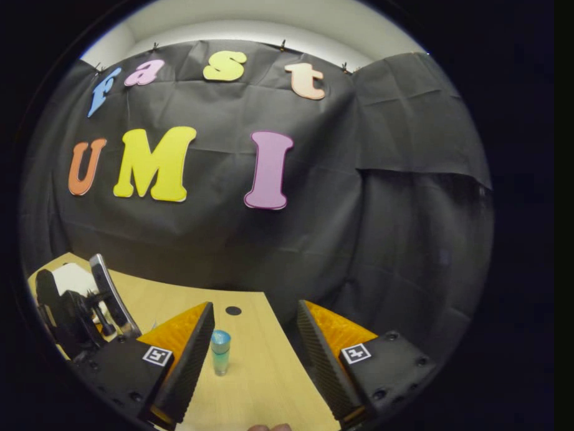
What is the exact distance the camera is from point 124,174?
24.14 inches

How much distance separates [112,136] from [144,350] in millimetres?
972

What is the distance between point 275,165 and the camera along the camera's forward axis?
0.79 metres

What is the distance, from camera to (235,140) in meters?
0.74

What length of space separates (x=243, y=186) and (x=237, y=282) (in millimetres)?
442

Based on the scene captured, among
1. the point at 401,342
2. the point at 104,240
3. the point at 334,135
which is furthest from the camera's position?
the point at 334,135

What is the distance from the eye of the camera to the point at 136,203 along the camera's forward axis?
0.64m

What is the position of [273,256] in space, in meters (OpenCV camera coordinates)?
(-0.050, 0.185, 0.821)

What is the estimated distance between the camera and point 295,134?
0.81 metres

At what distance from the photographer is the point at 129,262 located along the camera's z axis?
64.1 cm

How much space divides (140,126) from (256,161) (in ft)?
1.76

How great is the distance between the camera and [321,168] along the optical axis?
2.842 ft

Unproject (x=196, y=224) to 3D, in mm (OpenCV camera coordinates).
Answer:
(-336, 34, 716)

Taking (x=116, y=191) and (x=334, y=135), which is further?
(x=334, y=135)

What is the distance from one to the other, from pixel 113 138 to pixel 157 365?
3.196 feet

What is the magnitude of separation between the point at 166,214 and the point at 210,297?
1.323 feet

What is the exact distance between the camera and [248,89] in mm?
737

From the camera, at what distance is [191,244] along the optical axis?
0.72 metres

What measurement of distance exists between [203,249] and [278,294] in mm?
392

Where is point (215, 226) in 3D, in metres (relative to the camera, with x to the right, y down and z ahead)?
(-0.267, 0.044, 0.743)

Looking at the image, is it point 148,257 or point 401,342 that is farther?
point 148,257

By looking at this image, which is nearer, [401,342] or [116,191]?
[401,342]

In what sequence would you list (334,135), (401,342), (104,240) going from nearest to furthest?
(401,342) < (104,240) < (334,135)
